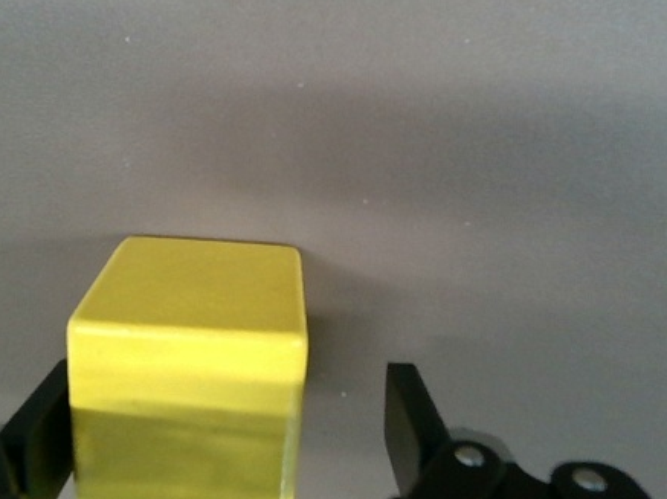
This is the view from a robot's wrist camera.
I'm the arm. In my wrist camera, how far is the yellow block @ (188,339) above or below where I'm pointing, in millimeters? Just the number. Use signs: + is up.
29
